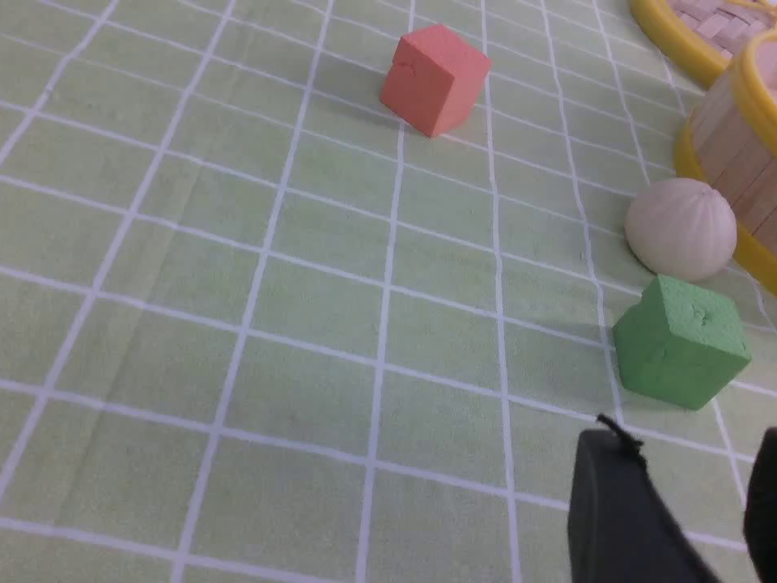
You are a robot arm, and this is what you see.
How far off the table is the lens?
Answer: The camera is at 188 mm.
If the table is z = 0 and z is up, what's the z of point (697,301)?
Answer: Its height is 32 mm.
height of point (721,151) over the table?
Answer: Its height is 29 mm.
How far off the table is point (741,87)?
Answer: Its height is 57 mm.
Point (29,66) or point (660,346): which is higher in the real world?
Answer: Point (660,346) is higher.
